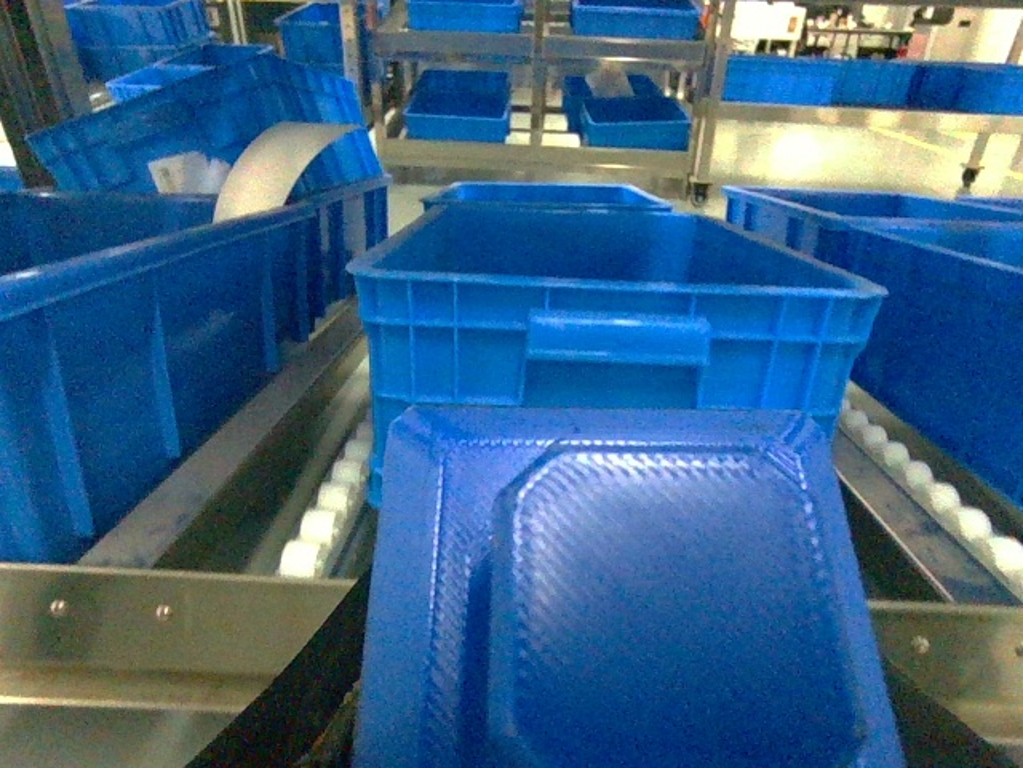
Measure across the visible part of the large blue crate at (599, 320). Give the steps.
Real size ≈ 29.7 cm
Endpoints: (370, 341), (881, 296)
Size in the image = √((881 - 370)² + (341 - 296)²) = 513 px
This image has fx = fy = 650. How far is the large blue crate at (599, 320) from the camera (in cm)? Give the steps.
Distance from the camera = focal length × real size / size in the image = 650 × 29.7 / 513 = 37.6 cm
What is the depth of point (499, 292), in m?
0.363
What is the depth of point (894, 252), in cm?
63.0
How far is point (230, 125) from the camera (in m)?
0.745
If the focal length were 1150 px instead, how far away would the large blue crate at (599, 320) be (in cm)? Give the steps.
Distance from the camera = focal length × real size / size in the image = 1150 × 29.7 / 513 = 66.6 cm
